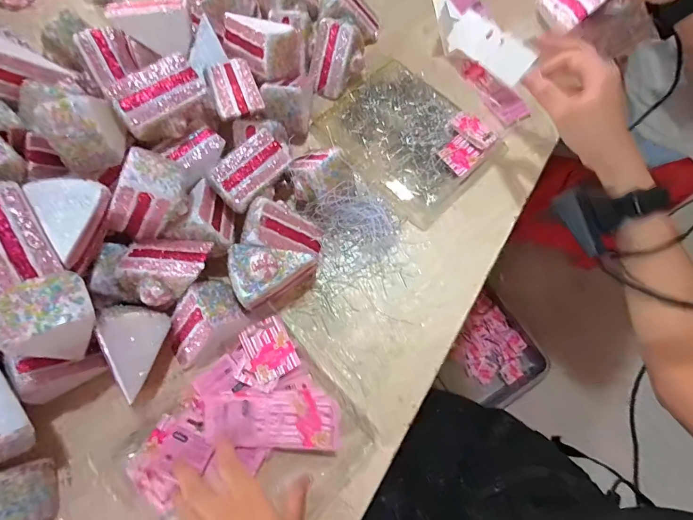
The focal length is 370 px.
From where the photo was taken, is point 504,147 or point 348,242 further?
point 504,147

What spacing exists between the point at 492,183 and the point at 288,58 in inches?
11.68

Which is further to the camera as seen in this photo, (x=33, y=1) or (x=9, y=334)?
(x=33, y=1)

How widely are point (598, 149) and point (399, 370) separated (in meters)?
0.297

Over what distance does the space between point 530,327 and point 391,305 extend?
2.547 ft

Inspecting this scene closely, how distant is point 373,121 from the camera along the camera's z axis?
1.597 ft

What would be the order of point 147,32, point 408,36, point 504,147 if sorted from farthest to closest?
point 408,36
point 504,147
point 147,32

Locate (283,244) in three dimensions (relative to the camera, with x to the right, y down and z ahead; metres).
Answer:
(-0.067, -0.016, 0.391)

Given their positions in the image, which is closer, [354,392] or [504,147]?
[354,392]

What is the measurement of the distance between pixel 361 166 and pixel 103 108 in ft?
0.925

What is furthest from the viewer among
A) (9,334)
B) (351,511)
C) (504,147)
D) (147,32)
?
(504,147)

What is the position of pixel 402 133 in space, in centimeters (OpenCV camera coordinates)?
(7.2, -16.1, 46.7)

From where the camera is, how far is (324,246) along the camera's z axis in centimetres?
42.8

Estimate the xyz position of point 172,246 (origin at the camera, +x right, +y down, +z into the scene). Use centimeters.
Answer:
(-17.7, -1.4, 37.3)

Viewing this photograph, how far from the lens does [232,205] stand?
1.287 ft

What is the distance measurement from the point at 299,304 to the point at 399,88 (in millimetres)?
322

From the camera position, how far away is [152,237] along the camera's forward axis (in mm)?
382

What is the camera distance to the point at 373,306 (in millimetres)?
411

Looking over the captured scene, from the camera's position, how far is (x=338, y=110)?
19.32 inches

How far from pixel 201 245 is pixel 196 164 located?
3.88 inches

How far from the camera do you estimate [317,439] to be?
0.346 m

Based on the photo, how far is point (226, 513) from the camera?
0.283 metres

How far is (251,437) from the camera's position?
0.351 meters
